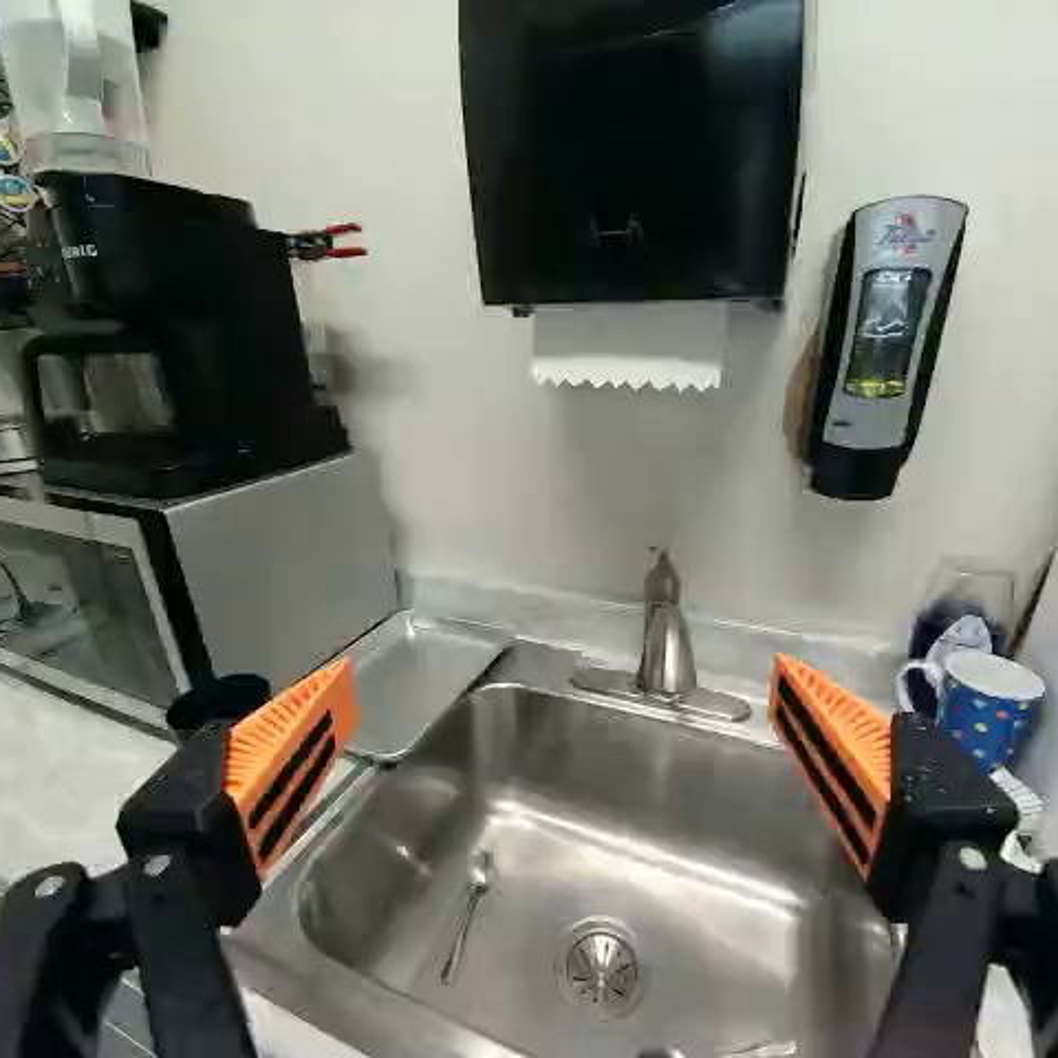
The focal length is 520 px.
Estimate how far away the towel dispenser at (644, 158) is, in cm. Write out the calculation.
Actual size: about 28.6 cm
Endpoints: (468, 158), (796, 158)
Size in the image = 796 - 468 = 328 px
Distance = focal length * actual size / size in the image = 520 * 28.6 / 328 = 45.3 cm
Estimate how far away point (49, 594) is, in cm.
63.1
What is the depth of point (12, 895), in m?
0.094
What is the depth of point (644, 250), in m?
0.456
